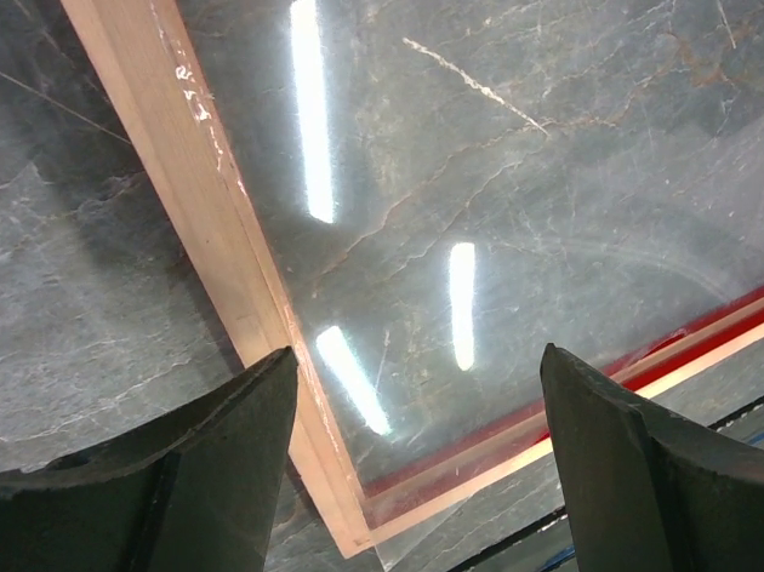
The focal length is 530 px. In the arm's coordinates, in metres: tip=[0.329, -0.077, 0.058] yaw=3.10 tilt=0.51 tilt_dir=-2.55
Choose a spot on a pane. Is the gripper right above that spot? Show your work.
Pane: at (535, 166)
Going straight down, the gripper lands at: (362, 272)
Error right in the picture ≈ 0.070 m
Error up in the picture ≈ 0.029 m
Picture right, in the arm's axes = (cos(yaw), sin(yaw)) = (cos(3.10), sin(3.10)) = (-0.999, 0.042)
Picture up, in the arm's axes = (-sin(yaw), cos(yaw)) = (-0.042, -0.999)
Move = error right * picture right + error up * picture up = 0.070 * (-0.999, 0.042) + 0.029 * (-0.042, -0.999) = (-0.071, -0.026) m
New position = tip + move = (0.329, -0.077) + (-0.071, -0.026) = (0.258, -0.103) m
Distance to move = sqrt((-0.071)^2 + (-0.026)^2) = 0.076 m
Lined up (within 0.02 m)? 0.076 >= 0.02, so no
